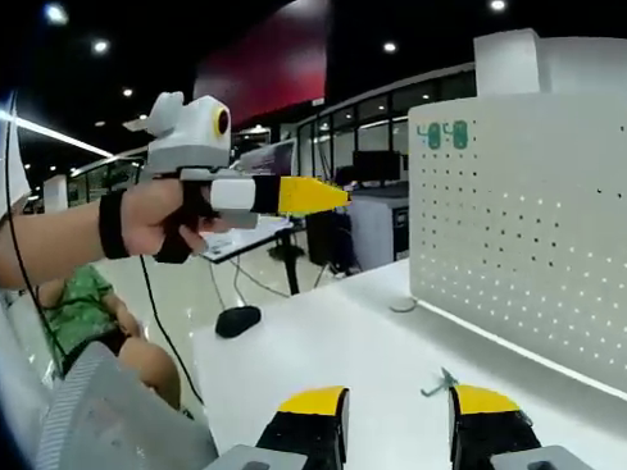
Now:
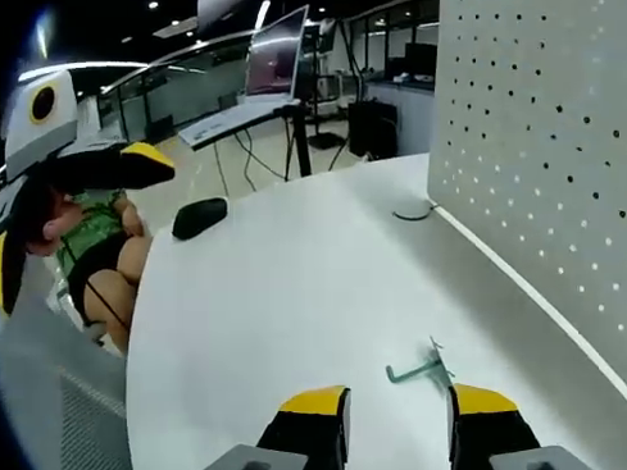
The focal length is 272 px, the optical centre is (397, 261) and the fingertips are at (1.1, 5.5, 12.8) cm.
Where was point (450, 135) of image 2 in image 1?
[423, 251]
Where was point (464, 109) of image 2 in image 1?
[431, 234]
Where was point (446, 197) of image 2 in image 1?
[426, 293]
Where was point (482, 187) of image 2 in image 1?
[451, 283]
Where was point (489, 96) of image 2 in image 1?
[447, 225]
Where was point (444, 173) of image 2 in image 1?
[421, 276]
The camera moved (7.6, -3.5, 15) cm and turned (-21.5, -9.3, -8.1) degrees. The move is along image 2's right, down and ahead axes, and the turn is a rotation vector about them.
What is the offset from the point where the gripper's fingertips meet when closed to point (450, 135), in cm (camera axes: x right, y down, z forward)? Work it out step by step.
Match in image 1: (423, 251)
Lens distortion: too large to triangulate
Depth: about 28.5 cm
Right of the camera: about 6.1 cm
Down from the camera: about -14.6 cm
From the fingertips = (right, down, depth) - fingertips = (6.1, -14.6, 28.5) - (1.1, 5.5, 12.8) = (5.0, -20.1, 15.7) cm
Between the fingers? no
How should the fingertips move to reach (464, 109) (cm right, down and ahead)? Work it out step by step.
Match in image 1: (431, 234)
Lens distortion: too large to triangulate
Depth: about 24.9 cm
Right of the camera: about 7.1 cm
Down from the camera: about -16.1 cm
From the fingertips = (right, down, depth) - fingertips = (7.1, -16.1, 24.9) - (1.1, 5.5, 12.8) = (6.0, -21.6, 12.1) cm
Between the fingers? no
